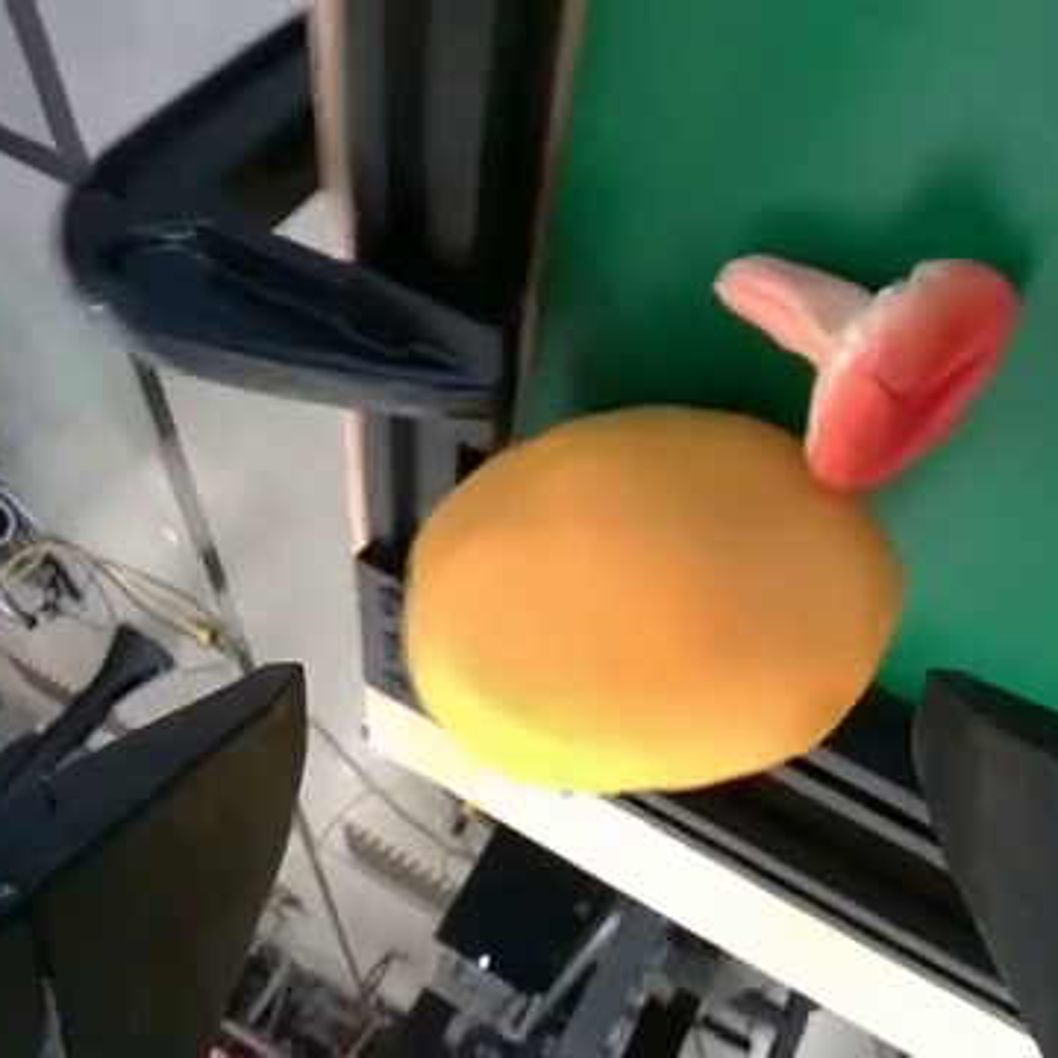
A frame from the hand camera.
Prompt: check: width of the orange oval plastic fruit at 653,586 < 10 cm? Return a boolean.
Response: true

